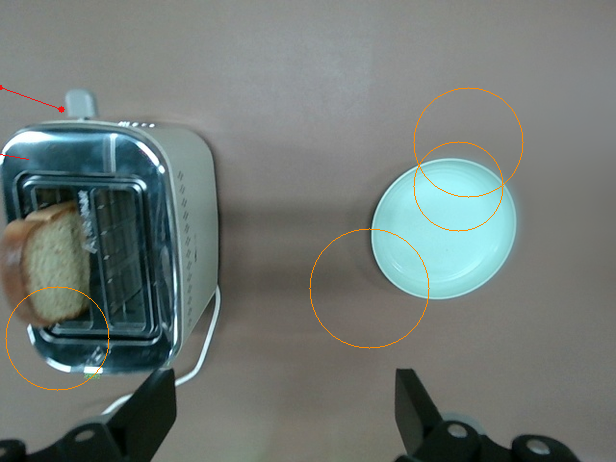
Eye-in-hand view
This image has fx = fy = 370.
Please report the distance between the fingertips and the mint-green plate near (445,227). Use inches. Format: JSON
{"answer_in": 16.5}
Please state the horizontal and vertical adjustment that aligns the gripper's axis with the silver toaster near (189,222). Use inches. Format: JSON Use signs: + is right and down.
{"right_in": -4.6, "down_in": -2.2}
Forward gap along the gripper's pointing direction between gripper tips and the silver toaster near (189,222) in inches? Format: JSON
{"answer_in": 9.0}
